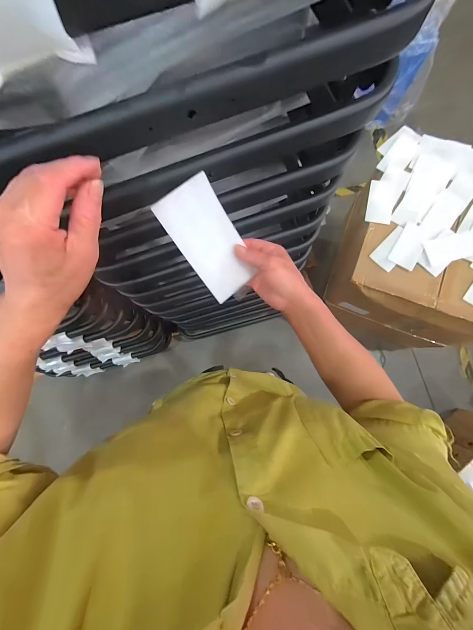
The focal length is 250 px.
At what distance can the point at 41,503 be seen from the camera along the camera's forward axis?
18.8 cm

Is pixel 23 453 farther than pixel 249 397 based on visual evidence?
Yes

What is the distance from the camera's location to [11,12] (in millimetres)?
142

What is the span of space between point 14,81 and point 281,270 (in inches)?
14.87

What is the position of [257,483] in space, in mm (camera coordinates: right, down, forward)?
(16, 124, 184)

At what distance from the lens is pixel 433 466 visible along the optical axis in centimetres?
22.5

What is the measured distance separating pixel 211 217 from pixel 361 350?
0.863ft

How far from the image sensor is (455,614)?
117 millimetres

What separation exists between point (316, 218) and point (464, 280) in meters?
0.611

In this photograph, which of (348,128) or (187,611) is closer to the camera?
(187,611)

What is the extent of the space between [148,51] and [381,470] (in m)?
0.527

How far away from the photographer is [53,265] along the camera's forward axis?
0.579ft

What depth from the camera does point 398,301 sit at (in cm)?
81.0

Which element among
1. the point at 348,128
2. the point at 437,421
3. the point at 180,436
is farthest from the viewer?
the point at 348,128

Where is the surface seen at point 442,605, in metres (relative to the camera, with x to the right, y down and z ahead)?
(0.099, 0.139, 0.120)

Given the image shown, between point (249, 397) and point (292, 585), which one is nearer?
point (292, 585)

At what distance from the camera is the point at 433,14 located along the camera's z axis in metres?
1.222

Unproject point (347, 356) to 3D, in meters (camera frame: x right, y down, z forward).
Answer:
(0.147, 0.055, 0.329)

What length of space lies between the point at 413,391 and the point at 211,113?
5.197ft

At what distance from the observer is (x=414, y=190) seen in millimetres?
844

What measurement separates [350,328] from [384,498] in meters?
1.577

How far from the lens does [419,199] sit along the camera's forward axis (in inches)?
32.92

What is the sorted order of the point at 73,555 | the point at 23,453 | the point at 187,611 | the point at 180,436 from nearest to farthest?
the point at 187,611
the point at 73,555
the point at 180,436
the point at 23,453
